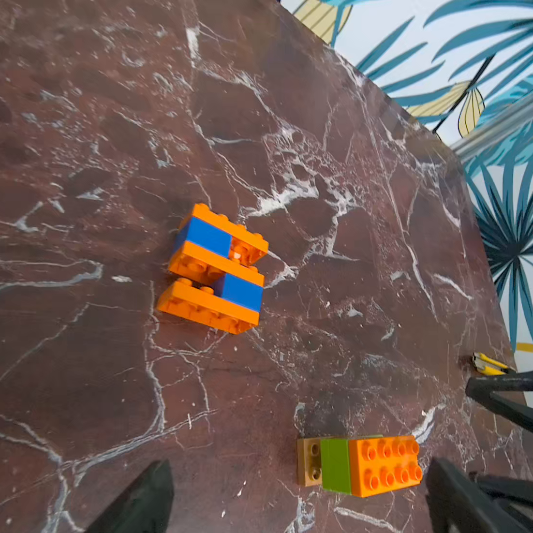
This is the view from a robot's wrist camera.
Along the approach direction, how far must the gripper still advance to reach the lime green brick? 90 millimetres
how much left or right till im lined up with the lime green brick 27 millimetres to the right
